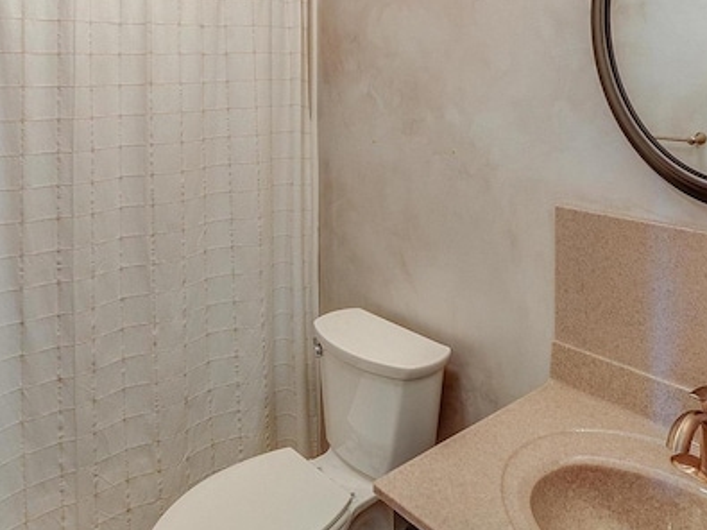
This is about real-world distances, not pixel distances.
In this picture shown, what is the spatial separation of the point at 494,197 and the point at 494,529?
80 cm

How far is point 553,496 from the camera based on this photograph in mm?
1144

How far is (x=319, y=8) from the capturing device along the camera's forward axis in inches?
78.9

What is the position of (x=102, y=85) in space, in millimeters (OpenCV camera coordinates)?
(-643, -463, 1722)

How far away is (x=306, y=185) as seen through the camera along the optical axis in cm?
209

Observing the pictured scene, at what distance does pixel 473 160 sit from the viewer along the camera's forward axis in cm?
159

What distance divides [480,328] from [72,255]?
106cm

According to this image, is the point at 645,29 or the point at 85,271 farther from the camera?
the point at 85,271

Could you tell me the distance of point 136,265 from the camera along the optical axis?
185 centimetres

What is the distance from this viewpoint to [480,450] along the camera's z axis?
1.20 meters

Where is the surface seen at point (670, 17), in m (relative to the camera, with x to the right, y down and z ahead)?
(0.57, -0.45, 1.18)

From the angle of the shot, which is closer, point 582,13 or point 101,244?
point 582,13

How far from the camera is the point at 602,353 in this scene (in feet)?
4.47

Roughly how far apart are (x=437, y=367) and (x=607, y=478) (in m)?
0.53

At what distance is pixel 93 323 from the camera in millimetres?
1801

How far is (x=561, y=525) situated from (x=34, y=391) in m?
1.33

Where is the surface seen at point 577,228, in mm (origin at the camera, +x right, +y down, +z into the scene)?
(469, -77, 1375)

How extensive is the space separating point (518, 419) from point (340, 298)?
92 centimetres

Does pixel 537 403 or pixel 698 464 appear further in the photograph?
pixel 537 403

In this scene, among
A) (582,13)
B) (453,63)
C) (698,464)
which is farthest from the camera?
(453,63)

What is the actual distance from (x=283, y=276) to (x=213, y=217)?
0.30 m

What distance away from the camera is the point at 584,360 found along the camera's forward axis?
139 cm

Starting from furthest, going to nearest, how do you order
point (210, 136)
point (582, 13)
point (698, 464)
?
point (210, 136), point (582, 13), point (698, 464)
